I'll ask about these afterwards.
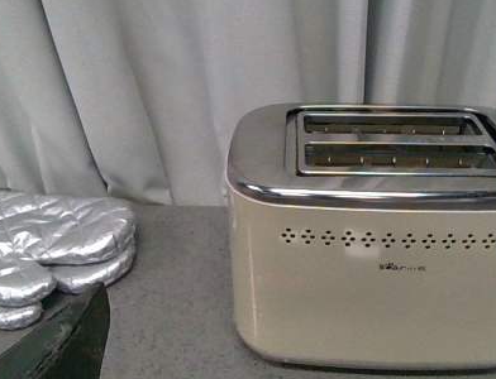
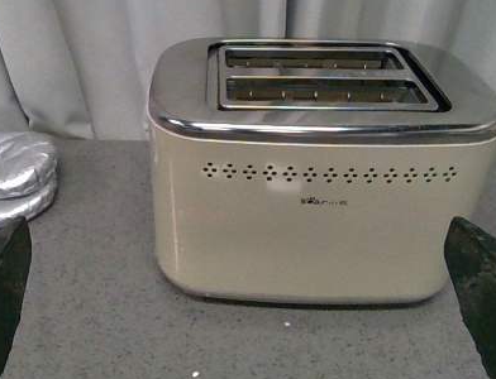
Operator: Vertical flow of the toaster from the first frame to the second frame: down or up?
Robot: up
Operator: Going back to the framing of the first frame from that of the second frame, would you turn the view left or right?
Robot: left
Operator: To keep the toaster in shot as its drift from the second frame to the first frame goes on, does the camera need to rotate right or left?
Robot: right
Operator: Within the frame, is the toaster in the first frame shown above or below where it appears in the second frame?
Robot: below
